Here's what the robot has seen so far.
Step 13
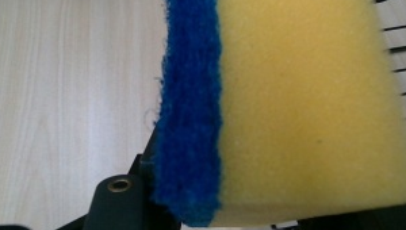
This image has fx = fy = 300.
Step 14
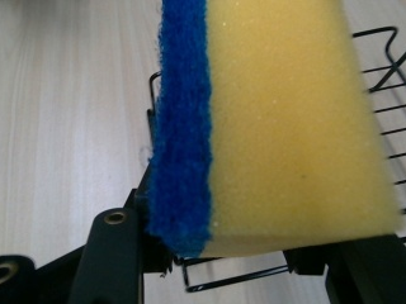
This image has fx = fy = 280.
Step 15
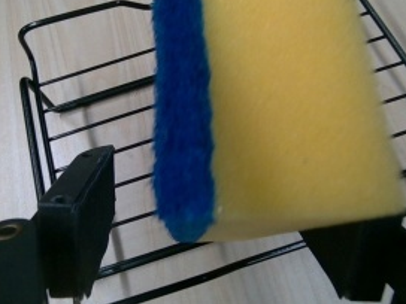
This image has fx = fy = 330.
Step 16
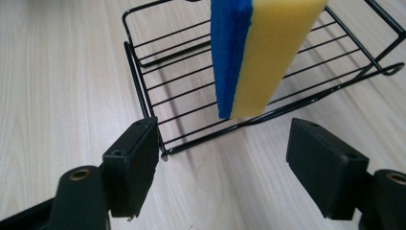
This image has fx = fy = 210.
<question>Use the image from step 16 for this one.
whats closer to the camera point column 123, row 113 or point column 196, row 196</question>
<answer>Point column 196, row 196</answer>
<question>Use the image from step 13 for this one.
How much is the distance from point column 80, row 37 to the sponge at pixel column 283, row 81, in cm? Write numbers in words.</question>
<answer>Twenty-six centimetres</answer>
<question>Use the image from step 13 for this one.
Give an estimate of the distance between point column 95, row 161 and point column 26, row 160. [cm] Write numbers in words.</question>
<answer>Five centimetres</answer>
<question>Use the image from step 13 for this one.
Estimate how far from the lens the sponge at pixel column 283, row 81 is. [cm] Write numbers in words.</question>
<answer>Six centimetres</answer>
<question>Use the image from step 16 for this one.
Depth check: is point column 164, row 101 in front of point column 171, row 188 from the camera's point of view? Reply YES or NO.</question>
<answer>NO</answer>
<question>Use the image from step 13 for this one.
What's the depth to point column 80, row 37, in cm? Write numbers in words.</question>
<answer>Twenty-seven centimetres</answer>
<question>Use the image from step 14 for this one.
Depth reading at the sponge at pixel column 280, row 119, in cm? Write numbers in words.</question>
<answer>Six centimetres</answer>
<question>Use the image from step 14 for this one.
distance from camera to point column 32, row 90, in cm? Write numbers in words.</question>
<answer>Twenty-seven centimetres</answer>
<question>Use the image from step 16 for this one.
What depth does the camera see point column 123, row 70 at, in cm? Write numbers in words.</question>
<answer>Twenty-four centimetres</answer>
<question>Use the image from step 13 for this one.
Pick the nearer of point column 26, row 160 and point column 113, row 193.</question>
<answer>Point column 113, row 193</answer>
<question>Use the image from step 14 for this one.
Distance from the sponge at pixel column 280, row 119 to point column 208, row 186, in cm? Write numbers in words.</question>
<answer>Two centimetres</answer>
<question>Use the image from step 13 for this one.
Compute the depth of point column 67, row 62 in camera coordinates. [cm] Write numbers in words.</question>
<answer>Twenty-six centimetres</answer>
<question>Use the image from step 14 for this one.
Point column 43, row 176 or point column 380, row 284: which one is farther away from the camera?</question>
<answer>Point column 43, row 176</answer>
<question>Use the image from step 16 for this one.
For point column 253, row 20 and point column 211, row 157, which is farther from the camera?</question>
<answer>Point column 211, row 157</answer>
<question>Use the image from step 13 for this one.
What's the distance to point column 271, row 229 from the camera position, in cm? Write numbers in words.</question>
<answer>Twenty centimetres</answer>
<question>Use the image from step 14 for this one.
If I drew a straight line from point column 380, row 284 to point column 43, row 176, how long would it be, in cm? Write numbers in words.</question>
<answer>Twenty-five centimetres</answer>
